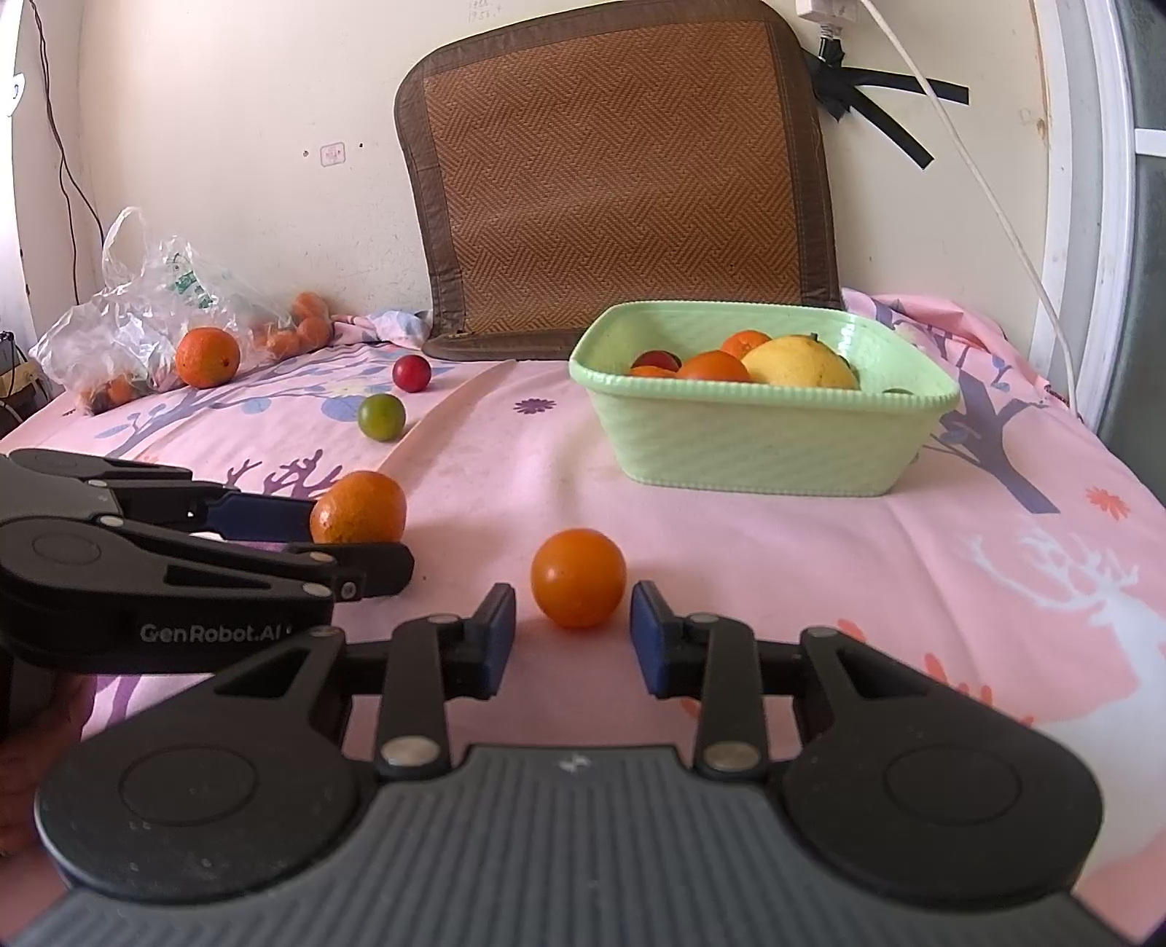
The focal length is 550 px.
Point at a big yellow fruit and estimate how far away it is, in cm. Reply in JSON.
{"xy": [791, 360], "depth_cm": 20.8}
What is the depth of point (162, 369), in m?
0.46
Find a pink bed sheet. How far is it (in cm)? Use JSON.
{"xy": [1006, 570], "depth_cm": 16.0}
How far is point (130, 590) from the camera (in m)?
0.08
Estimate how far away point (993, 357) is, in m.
0.36
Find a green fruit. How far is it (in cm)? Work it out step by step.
Location: (382, 412)
Edges: (381, 393), (381, 441)
Size in pixels = 441 − 393 = 48 px
Physical size ≈ 2.7 cm
Distance = focal length × physical size / size in pixels = 550 × 2.7 / 48 = 30.9 cm
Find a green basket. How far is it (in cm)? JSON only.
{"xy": [674, 432], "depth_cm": 21.2}
